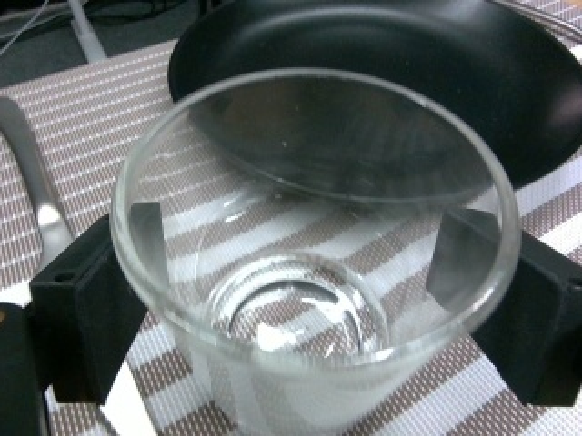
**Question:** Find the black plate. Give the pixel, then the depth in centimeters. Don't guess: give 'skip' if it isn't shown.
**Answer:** column 422, row 73, 24.0 centimetres

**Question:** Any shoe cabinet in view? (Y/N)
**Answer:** N.

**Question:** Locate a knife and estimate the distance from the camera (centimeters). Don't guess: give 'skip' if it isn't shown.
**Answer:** column 31, row 171, 17.9 centimetres

